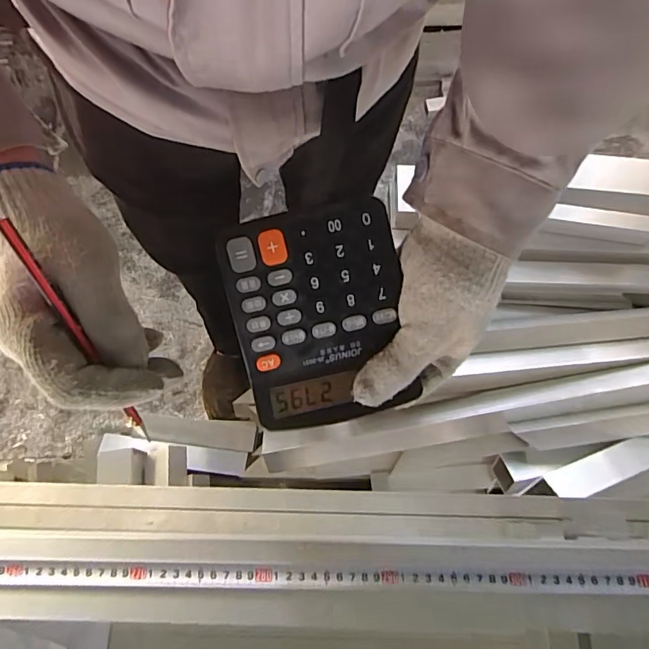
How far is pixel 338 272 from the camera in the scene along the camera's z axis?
32.5 centimetres

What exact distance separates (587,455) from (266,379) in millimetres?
585

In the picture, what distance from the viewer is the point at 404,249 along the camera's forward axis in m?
0.323

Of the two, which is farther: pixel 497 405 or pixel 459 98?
pixel 497 405

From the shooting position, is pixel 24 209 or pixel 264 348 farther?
pixel 264 348

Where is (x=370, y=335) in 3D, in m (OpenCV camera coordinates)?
(0.032, 0.008, 0.334)

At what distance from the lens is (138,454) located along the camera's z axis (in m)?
0.903

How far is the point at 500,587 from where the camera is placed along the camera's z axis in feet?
1.219

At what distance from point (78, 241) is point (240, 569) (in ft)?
0.912

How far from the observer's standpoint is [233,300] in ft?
1.070

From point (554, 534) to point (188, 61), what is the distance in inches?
17.94

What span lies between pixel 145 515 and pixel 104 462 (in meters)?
0.467

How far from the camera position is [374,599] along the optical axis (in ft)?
1.572

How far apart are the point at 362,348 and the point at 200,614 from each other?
1.077ft

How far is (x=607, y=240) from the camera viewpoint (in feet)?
2.604

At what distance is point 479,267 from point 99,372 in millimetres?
226

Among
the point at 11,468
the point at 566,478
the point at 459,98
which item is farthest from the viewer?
the point at 11,468

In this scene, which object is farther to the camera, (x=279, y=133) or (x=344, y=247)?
(x=279, y=133)

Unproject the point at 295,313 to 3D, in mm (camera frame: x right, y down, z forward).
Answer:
(-20, -8, 328)

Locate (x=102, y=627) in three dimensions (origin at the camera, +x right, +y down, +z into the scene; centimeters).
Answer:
(-20.6, 28.0, 44.3)

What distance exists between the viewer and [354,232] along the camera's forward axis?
32.2 cm

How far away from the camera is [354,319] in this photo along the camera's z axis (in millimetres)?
331

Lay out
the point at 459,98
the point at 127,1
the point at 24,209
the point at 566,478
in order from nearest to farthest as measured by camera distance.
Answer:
the point at 127,1, the point at 24,209, the point at 459,98, the point at 566,478
